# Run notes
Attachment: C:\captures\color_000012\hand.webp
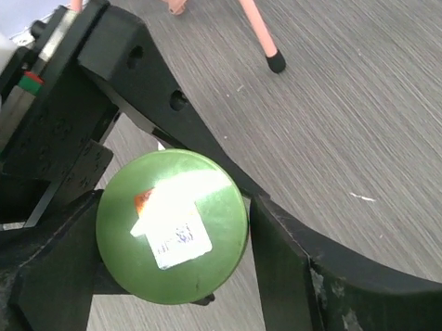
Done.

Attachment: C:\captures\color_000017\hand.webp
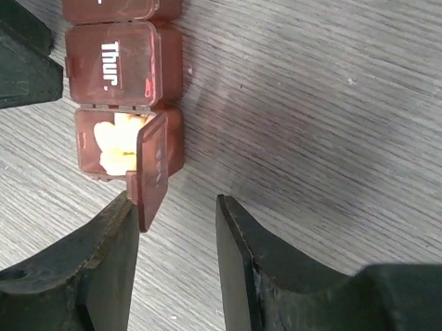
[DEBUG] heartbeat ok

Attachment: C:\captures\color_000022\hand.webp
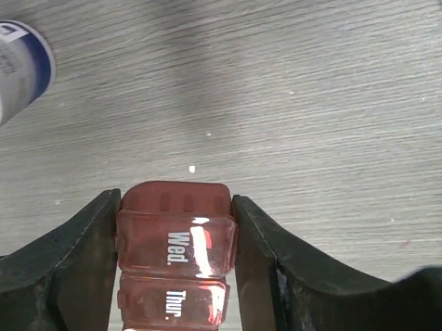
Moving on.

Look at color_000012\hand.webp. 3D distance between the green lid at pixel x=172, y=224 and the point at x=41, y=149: 0.050 metres
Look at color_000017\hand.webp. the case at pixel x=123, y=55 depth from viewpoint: 0.133 metres
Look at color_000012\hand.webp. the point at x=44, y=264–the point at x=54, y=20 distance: 0.079 metres
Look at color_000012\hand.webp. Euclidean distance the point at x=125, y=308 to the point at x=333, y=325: 0.381 metres
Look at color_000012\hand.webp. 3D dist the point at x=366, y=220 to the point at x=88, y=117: 0.341 metres
